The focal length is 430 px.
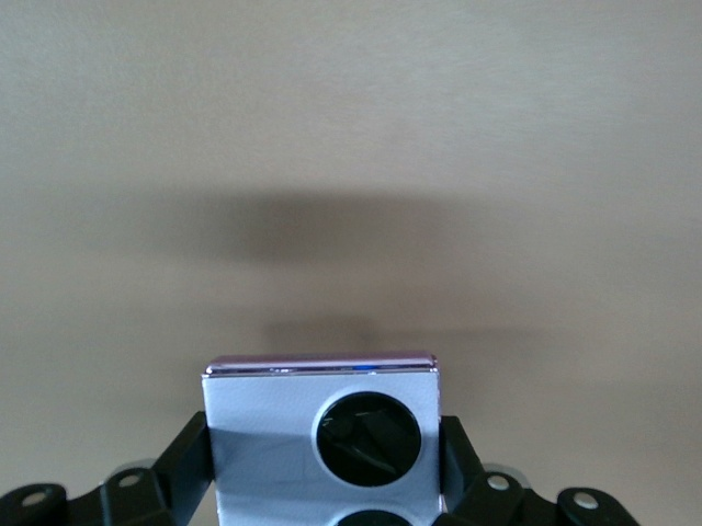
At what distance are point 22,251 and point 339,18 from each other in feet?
0.575

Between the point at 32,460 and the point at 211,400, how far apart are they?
0.559 feet

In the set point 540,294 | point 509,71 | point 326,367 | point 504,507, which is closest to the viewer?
point 504,507

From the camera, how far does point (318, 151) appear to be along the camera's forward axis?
0.176 meters

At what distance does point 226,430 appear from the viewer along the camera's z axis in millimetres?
133

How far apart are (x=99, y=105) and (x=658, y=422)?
0.287 meters

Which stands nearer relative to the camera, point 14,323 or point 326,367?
point 326,367

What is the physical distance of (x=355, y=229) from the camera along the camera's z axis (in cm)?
18.3

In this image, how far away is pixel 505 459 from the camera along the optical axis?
8.20 inches

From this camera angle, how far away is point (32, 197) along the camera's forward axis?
188 mm

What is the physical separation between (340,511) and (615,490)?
157 millimetres

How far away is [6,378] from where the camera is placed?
214mm

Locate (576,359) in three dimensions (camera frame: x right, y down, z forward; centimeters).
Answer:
(10.1, 4.2, 19.2)

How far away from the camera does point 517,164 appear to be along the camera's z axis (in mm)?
172

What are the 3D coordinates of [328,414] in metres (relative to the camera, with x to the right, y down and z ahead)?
(-0.008, 0.045, 0.129)

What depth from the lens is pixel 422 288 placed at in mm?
189

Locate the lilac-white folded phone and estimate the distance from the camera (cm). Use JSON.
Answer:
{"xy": [324, 433], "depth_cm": 13.0}

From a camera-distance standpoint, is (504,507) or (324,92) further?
(324,92)
